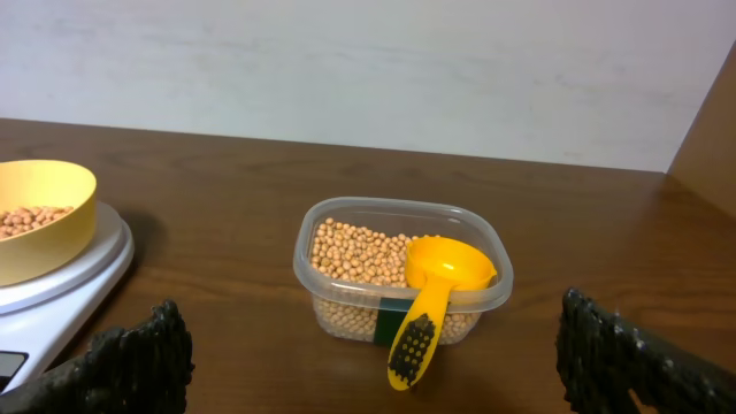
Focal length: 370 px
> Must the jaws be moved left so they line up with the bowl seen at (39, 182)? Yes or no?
yes
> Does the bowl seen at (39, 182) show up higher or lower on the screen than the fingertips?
higher
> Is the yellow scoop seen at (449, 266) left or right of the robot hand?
right
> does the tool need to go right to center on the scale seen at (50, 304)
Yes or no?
no
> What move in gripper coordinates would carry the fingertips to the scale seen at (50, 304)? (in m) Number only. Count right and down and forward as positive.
-0.228, 0.105, 0.140
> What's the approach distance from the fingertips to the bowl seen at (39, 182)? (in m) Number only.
0.218
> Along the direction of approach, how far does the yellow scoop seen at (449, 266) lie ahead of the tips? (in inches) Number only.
7.1
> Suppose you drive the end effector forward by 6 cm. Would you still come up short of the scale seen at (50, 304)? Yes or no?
yes
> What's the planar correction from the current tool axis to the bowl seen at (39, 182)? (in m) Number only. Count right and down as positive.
-0.276, 0.041
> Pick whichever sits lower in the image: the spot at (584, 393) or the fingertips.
the spot at (584, 393)
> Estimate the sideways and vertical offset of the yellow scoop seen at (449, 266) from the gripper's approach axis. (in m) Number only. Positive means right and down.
0.066, 0.097
